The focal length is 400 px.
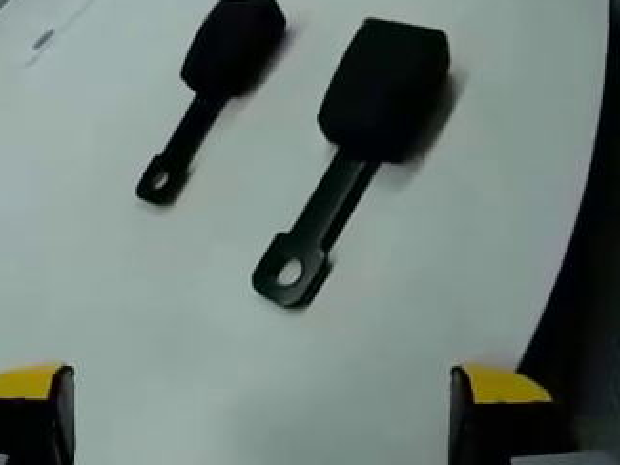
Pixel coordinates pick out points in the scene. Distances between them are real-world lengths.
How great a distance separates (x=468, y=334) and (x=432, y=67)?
0.405 ft

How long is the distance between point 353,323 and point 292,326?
0.027 m

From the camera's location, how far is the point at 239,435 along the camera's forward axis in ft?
0.525

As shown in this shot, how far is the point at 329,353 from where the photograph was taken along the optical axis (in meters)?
0.166

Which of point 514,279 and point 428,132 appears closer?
point 514,279

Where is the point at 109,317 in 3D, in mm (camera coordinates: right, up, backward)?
(-109, -50, -202)

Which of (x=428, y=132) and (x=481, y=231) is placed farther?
(x=428, y=132)

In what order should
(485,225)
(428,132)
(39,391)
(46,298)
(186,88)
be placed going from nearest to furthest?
1. (39,391)
2. (485,225)
3. (428,132)
4. (46,298)
5. (186,88)

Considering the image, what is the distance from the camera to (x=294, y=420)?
6.20 inches

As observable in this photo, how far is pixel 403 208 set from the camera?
18.3 centimetres

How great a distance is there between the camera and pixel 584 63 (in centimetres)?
18.2

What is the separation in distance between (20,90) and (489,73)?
18.72 inches

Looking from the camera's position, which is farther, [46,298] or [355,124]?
[46,298]

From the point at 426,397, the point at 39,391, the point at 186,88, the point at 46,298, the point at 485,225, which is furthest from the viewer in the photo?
the point at 186,88

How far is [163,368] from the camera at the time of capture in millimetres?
182

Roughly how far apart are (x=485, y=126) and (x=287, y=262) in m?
0.119

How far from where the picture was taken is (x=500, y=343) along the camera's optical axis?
14.7 cm

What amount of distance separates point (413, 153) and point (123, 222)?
171 mm

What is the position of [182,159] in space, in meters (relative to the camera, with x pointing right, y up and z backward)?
(-0.076, 0.043, -0.230)

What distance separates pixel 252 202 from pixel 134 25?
264 mm

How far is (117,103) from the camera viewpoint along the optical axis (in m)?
0.280

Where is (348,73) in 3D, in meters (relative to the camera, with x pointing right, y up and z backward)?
(0.020, 0.078, -0.189)

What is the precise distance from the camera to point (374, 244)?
0.180 meters
